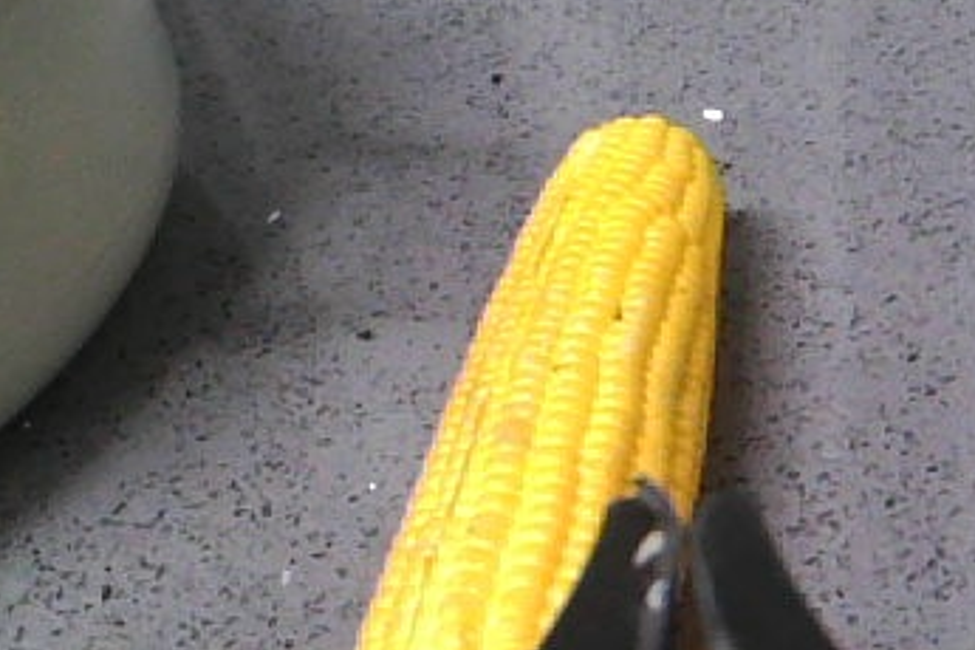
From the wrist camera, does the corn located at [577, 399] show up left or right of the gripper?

left

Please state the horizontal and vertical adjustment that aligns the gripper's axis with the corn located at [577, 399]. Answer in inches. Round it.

1in to the left and 2in down

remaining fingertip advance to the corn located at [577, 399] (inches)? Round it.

approximately 5in

